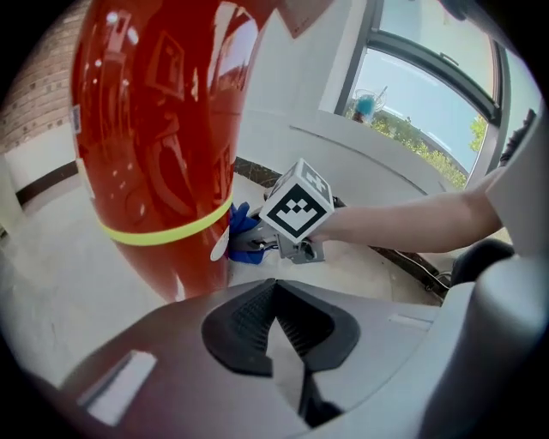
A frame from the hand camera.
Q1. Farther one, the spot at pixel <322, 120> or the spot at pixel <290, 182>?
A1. The more distant is the spot at pixel <322, 120>.

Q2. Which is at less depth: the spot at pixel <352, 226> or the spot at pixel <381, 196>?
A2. The spot at pixel <352, 226>, I think.

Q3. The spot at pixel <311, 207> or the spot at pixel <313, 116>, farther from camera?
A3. The spot at pixel <313, 116> is the more distant one.

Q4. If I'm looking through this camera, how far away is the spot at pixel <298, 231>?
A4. Roughly 157 mm.

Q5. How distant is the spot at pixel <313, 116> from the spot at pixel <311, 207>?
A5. Roughly 445 mm.

